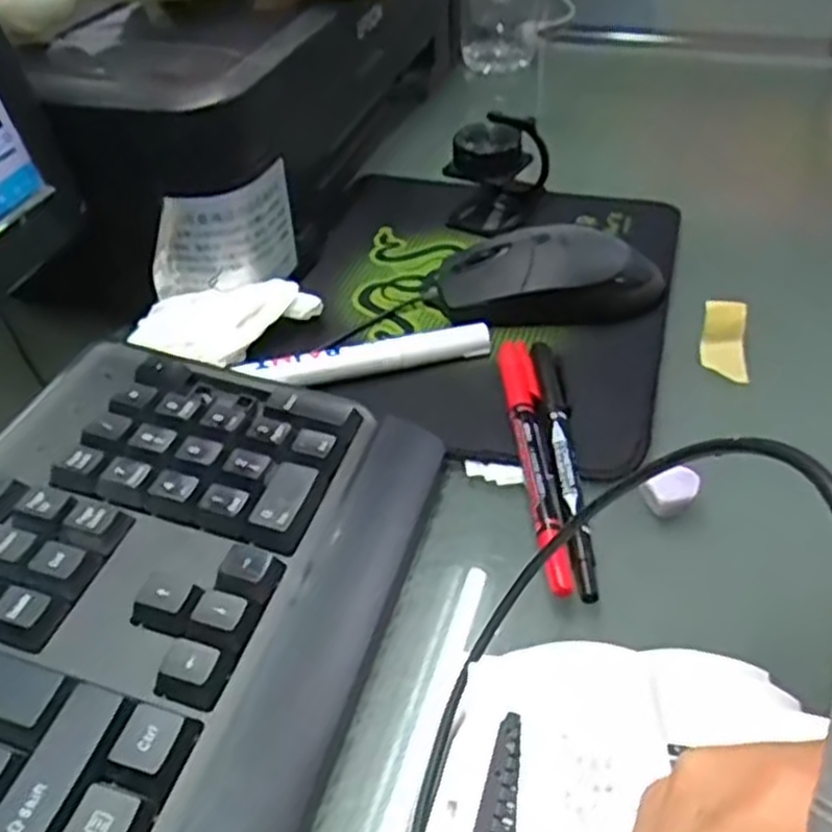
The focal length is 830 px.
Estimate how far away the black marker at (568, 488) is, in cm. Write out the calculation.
Edges: (543, 343), (591, 603)
Physical size across the line of sight ≈ 10.8 cm
Size in the image = sqrt((591 - 543)^2 + (603 - 343)^2) = 264 px
Depth = focal length * physical size / size in the image = 830 * 10.8 / 264 = 34.0 cm
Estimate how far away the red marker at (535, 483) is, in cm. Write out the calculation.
Edges: (511, 340), (565, 598)
Physical size across the line of sight ≈ 10.8 cm
Size in the image = sqrt((565 - 511)^2 + (598 - 340)^2) = 264 px
Depth = focal length * physical size / size in the image = 830 * 10.8 / 264 = 34.0 cm
